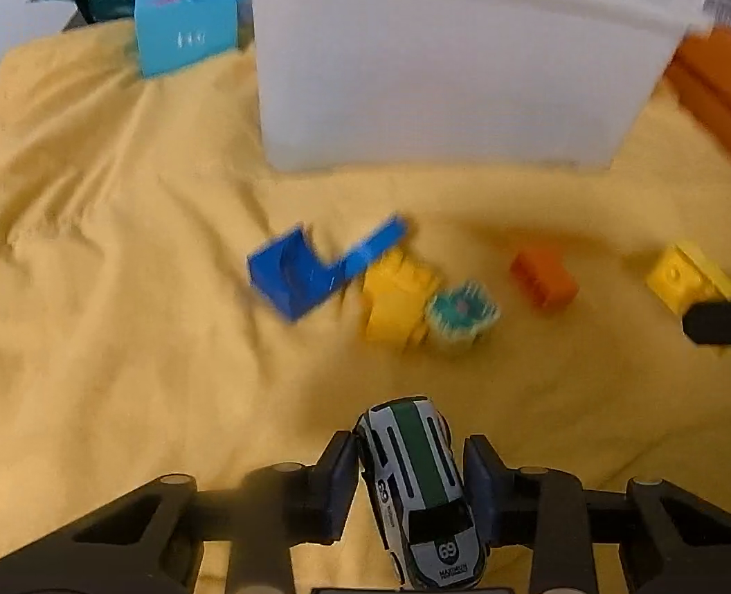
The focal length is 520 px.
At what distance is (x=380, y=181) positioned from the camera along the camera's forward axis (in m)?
0.291

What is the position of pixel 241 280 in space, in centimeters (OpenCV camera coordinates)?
(-5.7, -0.8, 23.4)

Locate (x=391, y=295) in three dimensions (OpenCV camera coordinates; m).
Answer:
(0.011, 0.000, 0.223)

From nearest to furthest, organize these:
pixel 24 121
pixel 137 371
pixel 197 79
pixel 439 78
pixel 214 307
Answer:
pixel 137 371 < pixel 214 307 < pixel 439 78 < pixel 24 121 < pixel 197 79

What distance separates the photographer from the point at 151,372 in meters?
0.202

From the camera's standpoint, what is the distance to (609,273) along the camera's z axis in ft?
0.854

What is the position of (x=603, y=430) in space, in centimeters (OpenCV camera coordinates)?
(10.3, 5.8, 20.2)

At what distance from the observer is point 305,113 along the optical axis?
0.263m

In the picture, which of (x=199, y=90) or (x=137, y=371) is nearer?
(x=137, y=371)

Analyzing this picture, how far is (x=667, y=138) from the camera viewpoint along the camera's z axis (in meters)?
0.365

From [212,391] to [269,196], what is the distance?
12.0 centimetres

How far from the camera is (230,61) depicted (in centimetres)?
35.7

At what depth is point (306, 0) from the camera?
207 mm

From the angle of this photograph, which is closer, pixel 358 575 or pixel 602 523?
pixel 602 523

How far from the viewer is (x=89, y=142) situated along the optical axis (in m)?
0.295

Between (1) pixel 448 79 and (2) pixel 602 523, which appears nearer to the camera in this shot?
(2) pixel 602 523

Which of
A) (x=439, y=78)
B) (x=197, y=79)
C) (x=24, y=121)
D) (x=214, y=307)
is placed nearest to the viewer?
(x=214, y=307)

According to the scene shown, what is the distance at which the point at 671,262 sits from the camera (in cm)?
24.0

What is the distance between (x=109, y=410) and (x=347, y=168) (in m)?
0.187

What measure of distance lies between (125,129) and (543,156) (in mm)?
279

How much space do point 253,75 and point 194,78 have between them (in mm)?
49

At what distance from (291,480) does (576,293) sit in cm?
19.7

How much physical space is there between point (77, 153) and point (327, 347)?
0.215 m
